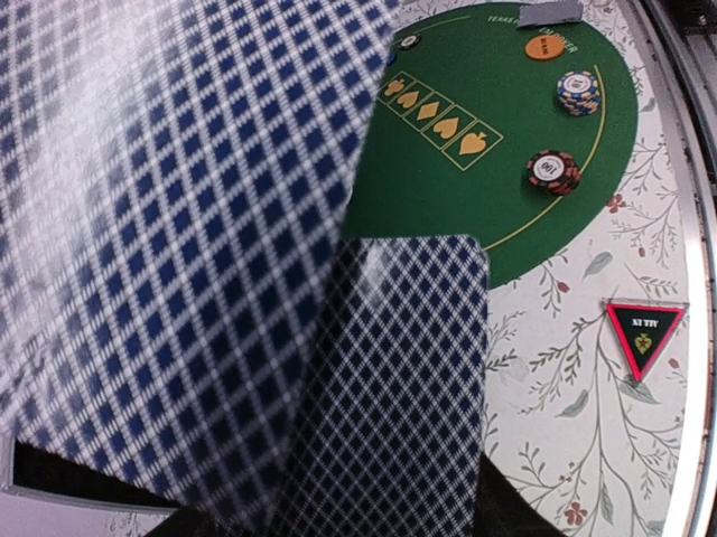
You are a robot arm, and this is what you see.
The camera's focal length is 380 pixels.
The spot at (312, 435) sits 6.5 centimetres from the camera.
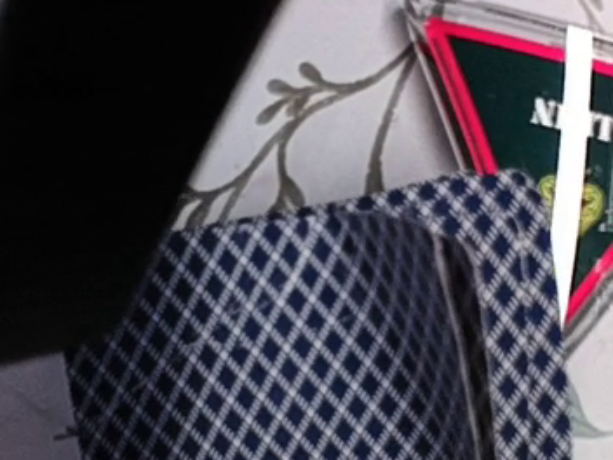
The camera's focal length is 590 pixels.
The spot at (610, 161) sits 9.4 centimetres from the camera.
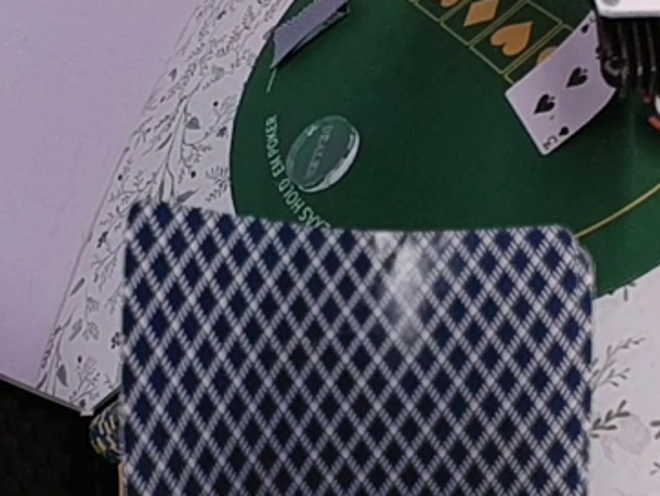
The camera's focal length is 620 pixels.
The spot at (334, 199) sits 42.5 centimetres from the camera.
